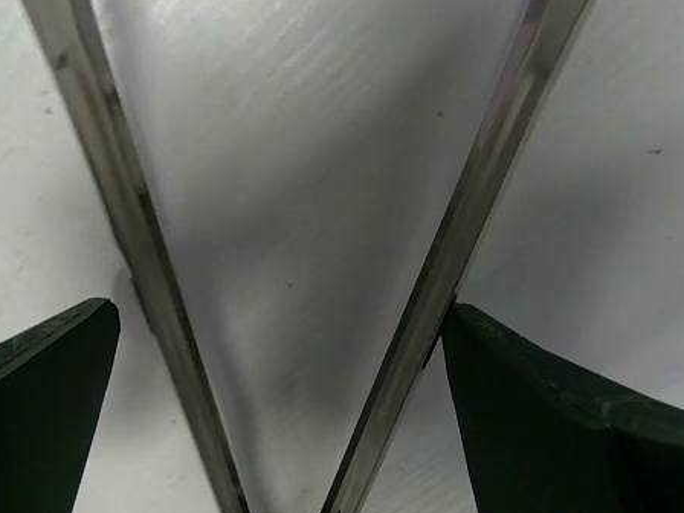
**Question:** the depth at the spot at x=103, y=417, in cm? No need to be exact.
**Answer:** around 17 centimetres

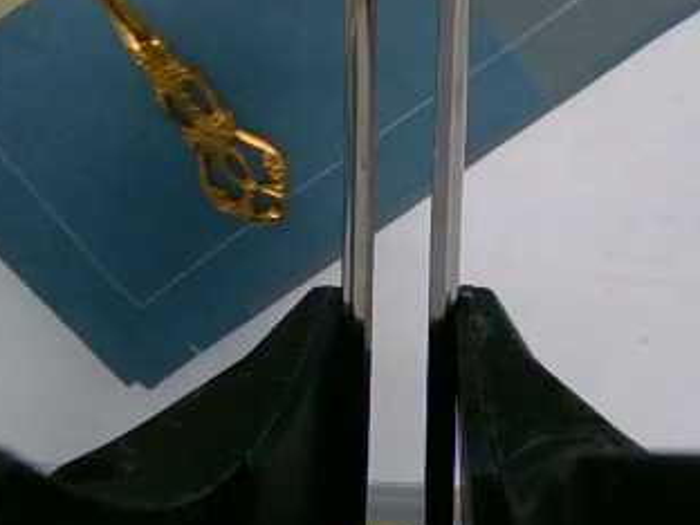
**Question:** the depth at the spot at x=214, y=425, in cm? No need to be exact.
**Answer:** around 9 centimetres

